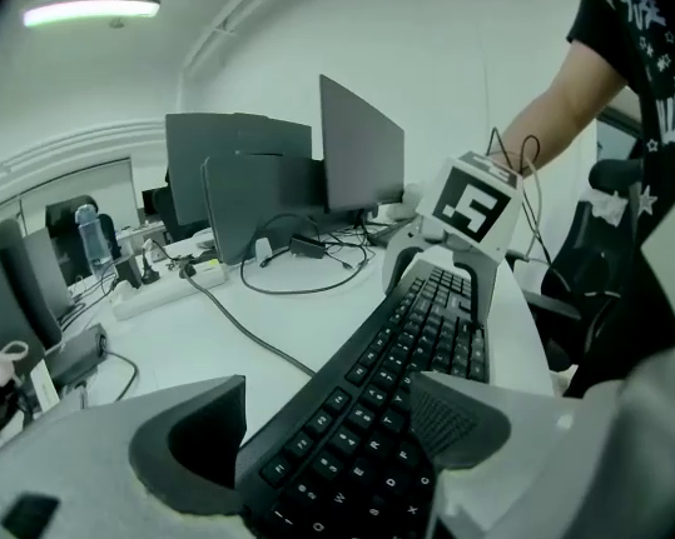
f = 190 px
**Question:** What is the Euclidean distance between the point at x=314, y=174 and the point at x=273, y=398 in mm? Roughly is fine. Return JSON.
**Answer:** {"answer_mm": 551}

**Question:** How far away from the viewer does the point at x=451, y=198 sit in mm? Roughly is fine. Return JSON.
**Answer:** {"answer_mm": 139}

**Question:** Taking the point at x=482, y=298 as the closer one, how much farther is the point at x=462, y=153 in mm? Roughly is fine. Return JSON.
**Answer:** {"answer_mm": 666}

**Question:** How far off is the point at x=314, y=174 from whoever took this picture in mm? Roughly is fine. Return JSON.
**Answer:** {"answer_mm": 526}

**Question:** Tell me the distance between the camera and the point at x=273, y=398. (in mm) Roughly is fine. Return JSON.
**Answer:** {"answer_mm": 145}

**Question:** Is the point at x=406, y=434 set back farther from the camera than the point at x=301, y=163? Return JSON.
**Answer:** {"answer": false}

